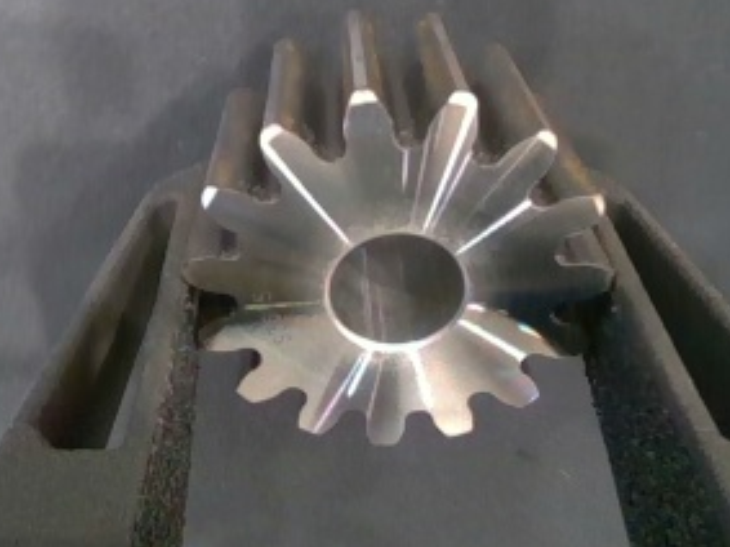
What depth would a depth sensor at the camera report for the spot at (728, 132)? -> 157 millimetres
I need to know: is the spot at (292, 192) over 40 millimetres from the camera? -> Yes
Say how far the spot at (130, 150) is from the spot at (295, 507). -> 91 millimetres
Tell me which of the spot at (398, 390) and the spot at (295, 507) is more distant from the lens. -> The spot at (295, 507)
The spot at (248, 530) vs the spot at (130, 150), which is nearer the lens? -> The spot at (130, 150)
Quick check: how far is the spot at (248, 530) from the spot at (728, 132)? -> 132 millimetres
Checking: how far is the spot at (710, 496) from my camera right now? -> 76 millimetres
